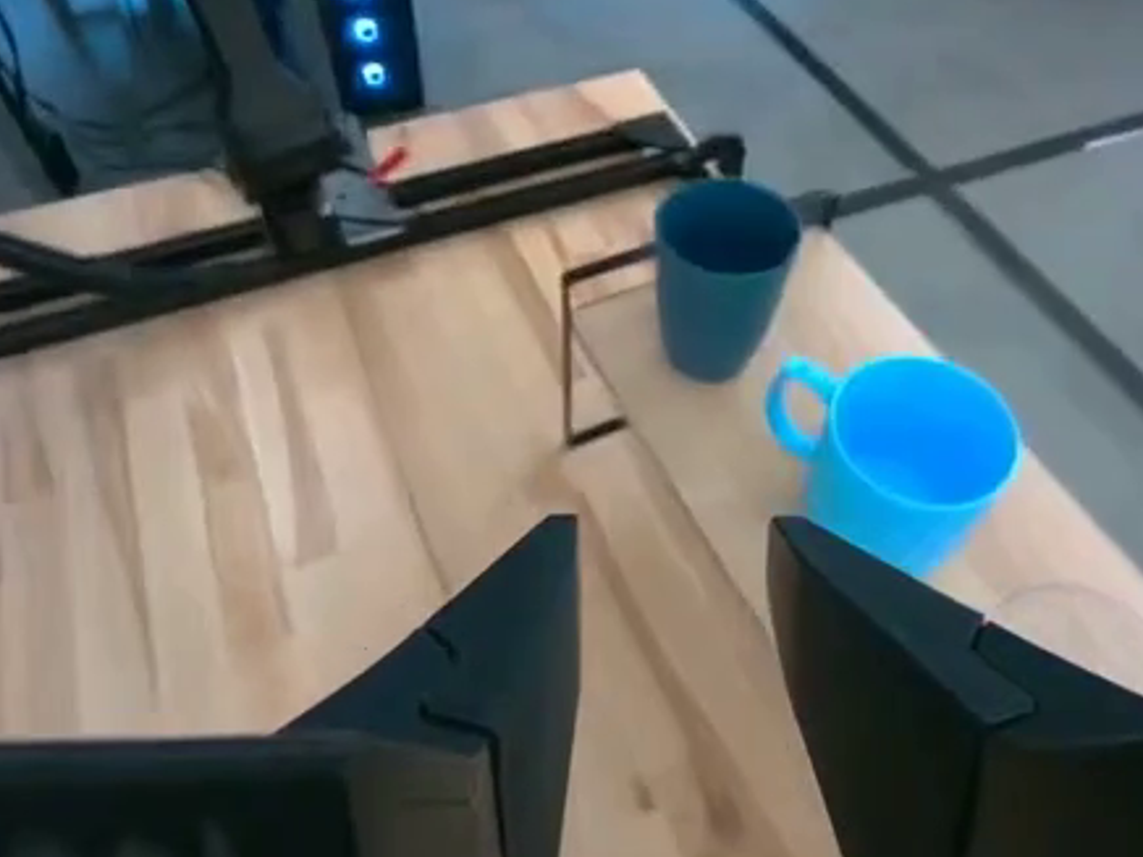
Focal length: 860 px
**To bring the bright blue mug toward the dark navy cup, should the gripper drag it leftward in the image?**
yes

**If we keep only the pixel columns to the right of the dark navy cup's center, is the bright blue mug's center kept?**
yes

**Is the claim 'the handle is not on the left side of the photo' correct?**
yes

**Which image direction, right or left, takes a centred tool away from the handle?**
left

